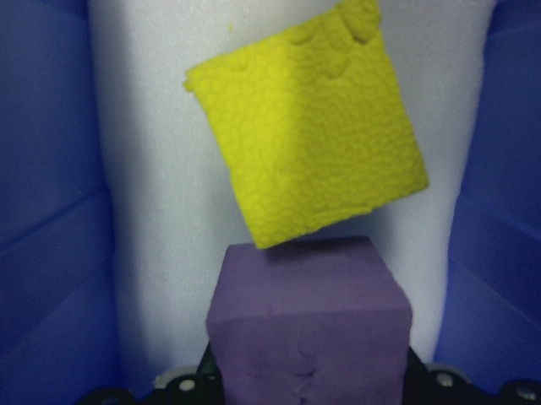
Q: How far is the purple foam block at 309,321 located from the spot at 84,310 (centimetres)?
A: 11.2 centimetres
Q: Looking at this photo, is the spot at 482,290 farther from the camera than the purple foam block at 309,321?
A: Yes
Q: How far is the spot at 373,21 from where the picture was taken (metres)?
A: 0.109 metres
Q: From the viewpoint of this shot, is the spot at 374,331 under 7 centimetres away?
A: No
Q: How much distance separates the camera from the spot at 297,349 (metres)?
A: 0.109 metres
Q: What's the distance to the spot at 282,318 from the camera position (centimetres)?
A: 10.6 centimetres
